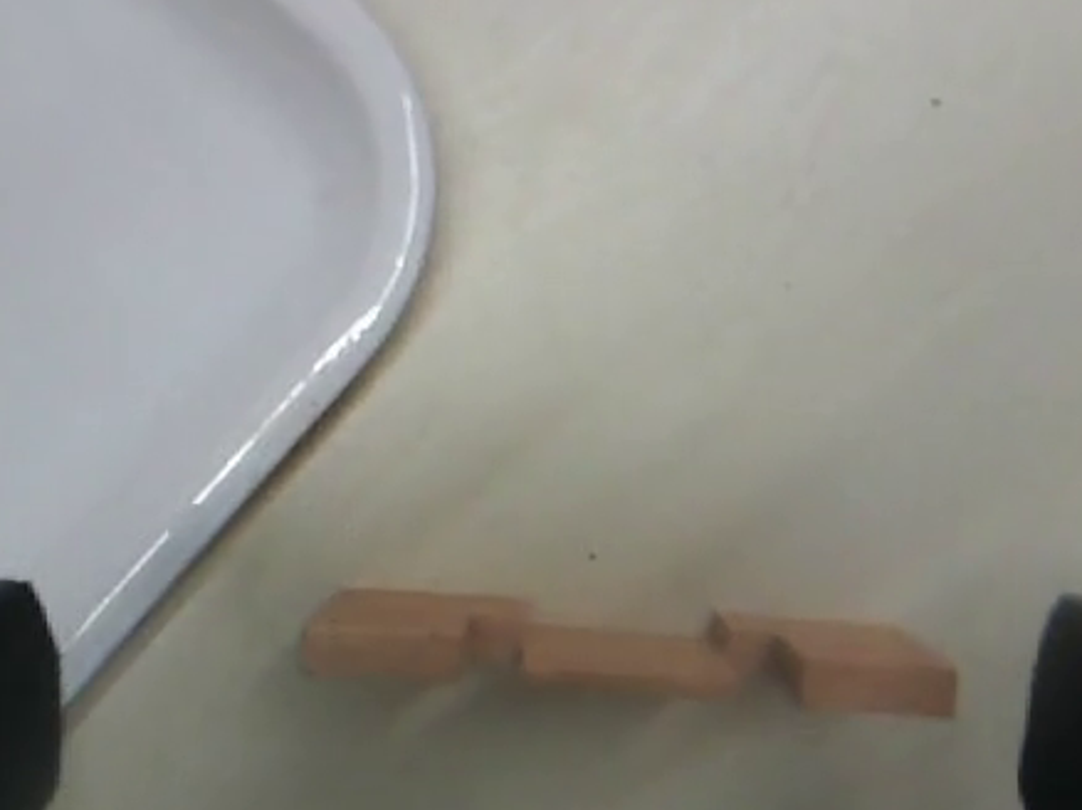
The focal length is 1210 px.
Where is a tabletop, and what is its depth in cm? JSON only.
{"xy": [959, 169], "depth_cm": 15.9}
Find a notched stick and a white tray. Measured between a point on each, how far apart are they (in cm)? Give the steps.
Notched stick: pixel (626, 653), depth: about 15.1 cm
White tray: pixel (97, 243), depth: about 15.9 cm
Difference in the image plane: about 8.6 cm
Depth difference = 15.9 - 15.1 = 0.8 cm
Distance = sqrt(difference in the image plane^2 + depth difference^2) = sqrt(8.6^2 + 0.8^2) = 8.6 cm
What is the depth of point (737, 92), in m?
0.159
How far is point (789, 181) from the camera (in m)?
0.159
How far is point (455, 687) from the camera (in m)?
0.160
